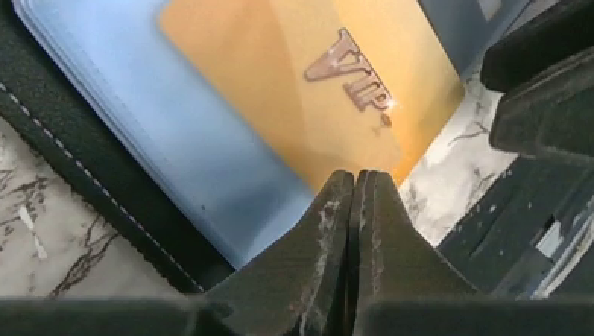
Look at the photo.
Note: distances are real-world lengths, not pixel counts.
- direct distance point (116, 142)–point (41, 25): 2.6 centimetres.
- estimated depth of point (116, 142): 13.1 centimetres.
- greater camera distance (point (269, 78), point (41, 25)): Point (269, 78).
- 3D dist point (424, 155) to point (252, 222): 6.9 centimetres.
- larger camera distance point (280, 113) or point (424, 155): Point (424, 155).
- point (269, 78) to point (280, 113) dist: 0.9 centimetres.
